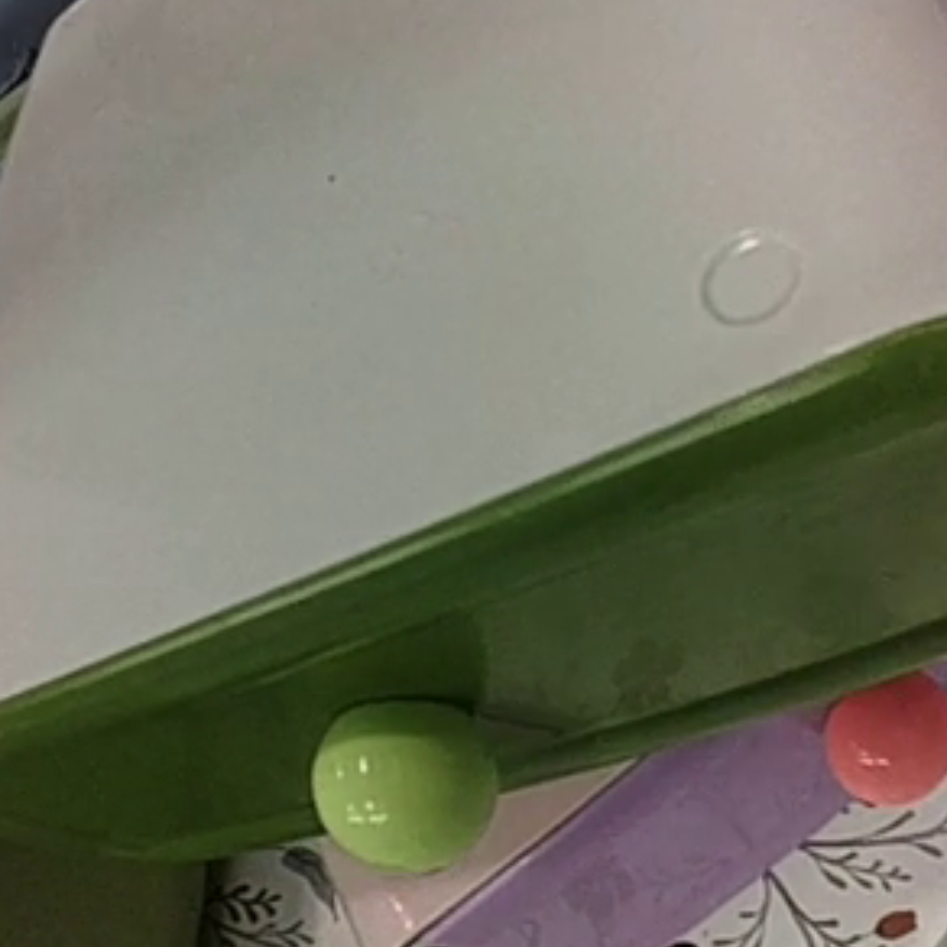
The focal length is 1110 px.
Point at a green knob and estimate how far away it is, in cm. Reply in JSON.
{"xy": [407, 779], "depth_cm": 12.8}
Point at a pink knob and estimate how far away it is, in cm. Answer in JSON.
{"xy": [893, 731], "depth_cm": 17.1}
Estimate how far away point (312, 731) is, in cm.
13.8
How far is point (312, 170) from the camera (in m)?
0.15
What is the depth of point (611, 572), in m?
0.11
